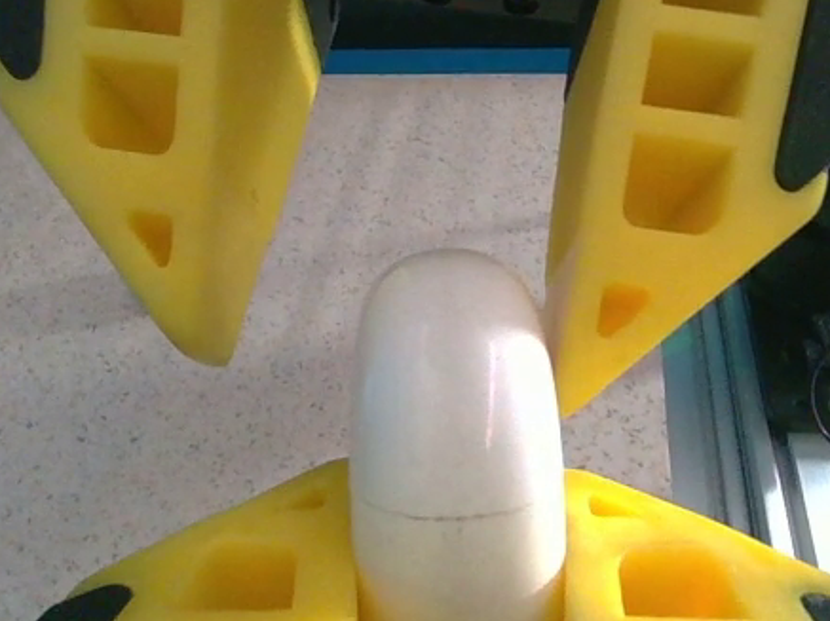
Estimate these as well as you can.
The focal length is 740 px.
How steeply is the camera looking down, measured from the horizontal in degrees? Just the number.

47

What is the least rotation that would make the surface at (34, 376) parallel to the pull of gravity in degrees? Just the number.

90

